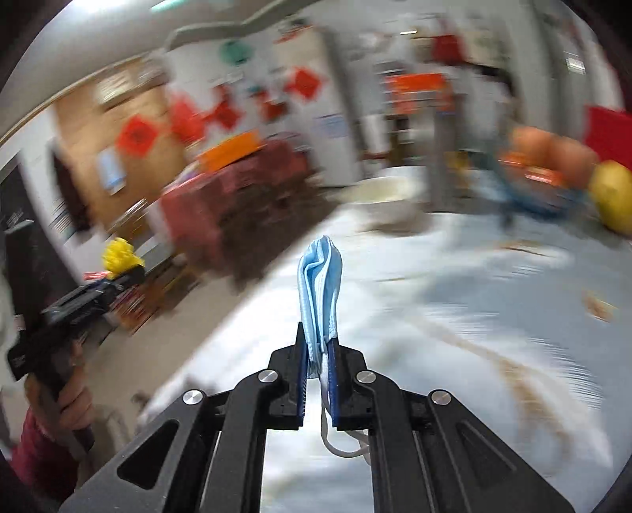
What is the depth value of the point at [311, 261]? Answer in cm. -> Looks like 13.3 cm.
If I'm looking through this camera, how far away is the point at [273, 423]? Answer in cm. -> Somewhere near 6.9 cm.
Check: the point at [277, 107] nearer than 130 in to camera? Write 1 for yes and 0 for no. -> 1
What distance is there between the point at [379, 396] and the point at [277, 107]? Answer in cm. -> roughly 297.3 cm
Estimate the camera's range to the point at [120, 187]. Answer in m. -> It's about 1.416 m away.
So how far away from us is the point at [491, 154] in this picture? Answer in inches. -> The depth is 12.2 in.
